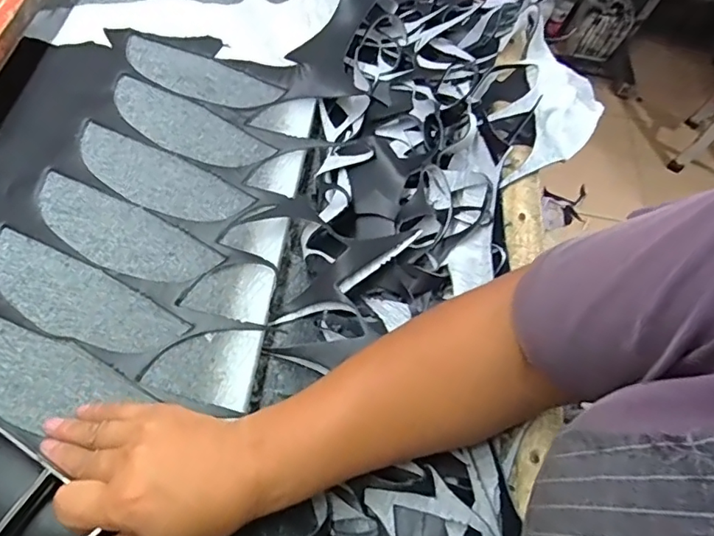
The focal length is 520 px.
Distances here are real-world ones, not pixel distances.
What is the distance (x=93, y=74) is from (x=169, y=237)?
21.4 cm

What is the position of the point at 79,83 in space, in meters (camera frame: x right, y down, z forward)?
(-0.283, -0.188, 0.489)

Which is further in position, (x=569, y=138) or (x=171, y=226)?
(x=569, y=138)

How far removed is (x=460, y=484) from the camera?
400mm

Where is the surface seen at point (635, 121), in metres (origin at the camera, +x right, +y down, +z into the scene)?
(0.980, -0.528, 1.902)

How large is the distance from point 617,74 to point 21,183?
221.5 centimetres

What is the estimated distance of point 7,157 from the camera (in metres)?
0.435

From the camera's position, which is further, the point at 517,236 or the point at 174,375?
the point at 517,236

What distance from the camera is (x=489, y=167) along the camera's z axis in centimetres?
50.9

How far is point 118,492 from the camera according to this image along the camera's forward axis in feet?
0.951

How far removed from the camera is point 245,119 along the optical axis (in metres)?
0.500

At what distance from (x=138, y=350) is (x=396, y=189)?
0.890ft

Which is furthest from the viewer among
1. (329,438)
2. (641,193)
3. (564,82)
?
(641,193)

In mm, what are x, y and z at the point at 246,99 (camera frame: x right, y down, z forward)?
(-114, -173, 509)

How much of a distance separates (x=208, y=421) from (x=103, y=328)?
0.123 meters

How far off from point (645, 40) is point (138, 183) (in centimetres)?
220.6

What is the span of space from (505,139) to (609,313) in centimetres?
28.6

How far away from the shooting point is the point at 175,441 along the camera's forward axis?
0.319 metres

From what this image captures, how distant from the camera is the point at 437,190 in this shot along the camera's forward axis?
50.7cm

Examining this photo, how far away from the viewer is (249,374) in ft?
1.312

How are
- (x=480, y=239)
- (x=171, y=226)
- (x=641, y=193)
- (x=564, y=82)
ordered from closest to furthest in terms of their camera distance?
(x=171, y=226) < (x=480, y=239) < (x=564, y=82) < (x=641, y=193)

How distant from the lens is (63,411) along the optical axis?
36.6cm

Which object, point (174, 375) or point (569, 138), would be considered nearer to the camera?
point (174, 375)
